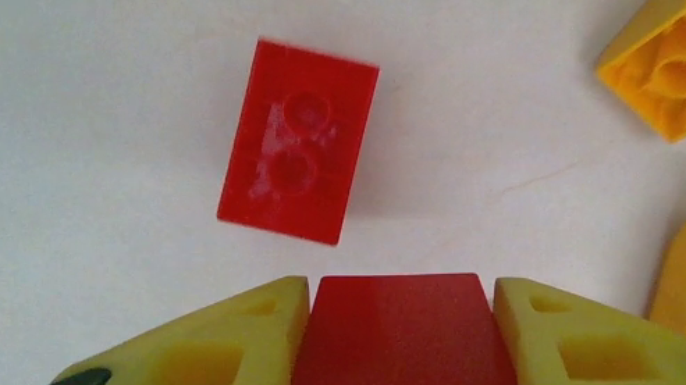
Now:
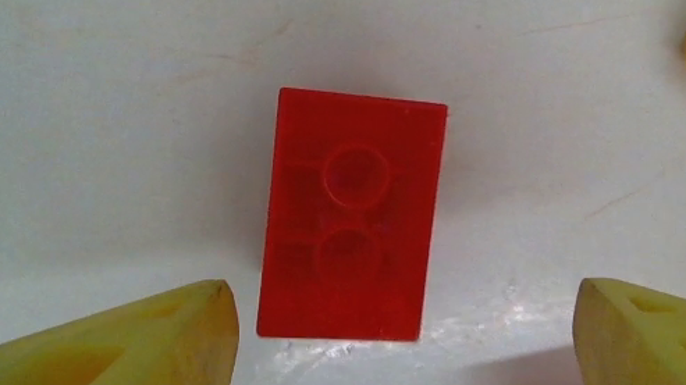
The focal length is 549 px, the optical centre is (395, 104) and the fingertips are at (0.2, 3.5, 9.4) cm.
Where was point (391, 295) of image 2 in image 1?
[320, 208]
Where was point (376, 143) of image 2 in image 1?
[322, 88]
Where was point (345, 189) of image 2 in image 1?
[297, 122]
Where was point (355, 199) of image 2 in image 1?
[303, 130]
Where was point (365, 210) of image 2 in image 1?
[309, 139]
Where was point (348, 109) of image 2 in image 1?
[303, 59]
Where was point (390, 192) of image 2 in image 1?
[329, 127]
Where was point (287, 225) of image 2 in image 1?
[249, 141]
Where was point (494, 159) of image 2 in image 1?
[433, 130]
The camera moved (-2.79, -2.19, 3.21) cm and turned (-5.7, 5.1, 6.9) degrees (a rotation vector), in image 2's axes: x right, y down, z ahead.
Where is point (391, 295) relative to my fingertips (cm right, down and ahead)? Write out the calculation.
In image 1: (320, 208)
Lens distortion: small
With the camera's turn undone = (320, 208) rotated by (5.7, -5.1, -6.9) degrees = (281, 165)
Shift in y = 165 − 295 = -130 px
Pixels from centre = 165 − 104 = 61 px
Depth = (focal length × move down − pixels from centre × move ahead) / shift = (549 × (-2.19) − 61 × 3.21) / (-130) = (-1202.31 − 195.81) / (-130) = -1398.12 / (-130) = 10.8 cm
Right of the camera = (x − centre x) × depth / focal length = (391 − 395) × 10.8 / 549 = -0.1 cm
Down from the camera = (y − centre y) × depth / focal length = (295 − 104) × 10.8 / 549 = 3.8 cm
Offset = (right, down, depth) − fingertips = (-0.1, 3.8, 10.8) − (0.2, 3.5, 9.4) = (-0.3, 0.3, 1.4) cm
Would the fingertips close on that exact spot? maybe
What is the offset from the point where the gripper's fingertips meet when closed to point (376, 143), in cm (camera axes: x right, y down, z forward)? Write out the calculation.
In image 1: (322, 88)
Lens distortion: small
With the camera's turn undone = (322, 88) rotated by (5.7, -5.1, -6.9) degrees = (266, 45)
Shift in x = 266 − 376 = -110 px
Pixels from centre = 266 − 395 = -129 px
Depth = (focal length × move right − pixels from centre × move ahead) / shift = (549 × (-2.79) − (-129) × 3.21) / (-110) = (-1531.71 − (-414.09)) / (-110) = -1117.62 / (-110) = 10.2 cm
Right of the camera = (x − centre x) × depth / focal length = (376 − 395) × 10.2 / 549 = -0.4 cm
Down from the camera = (y − centre y) × depth / focal length = (143 − 104) × 10.2 / 549 = 0.7 cm
Offset = (right, down, depth) − fingertips = (-0.4, 0.7, 10.2) − (0.2, 3.5, 9.4) = (-0.6, -2.8, 0.8) cm
Would the fingertips close on that exact spot? no
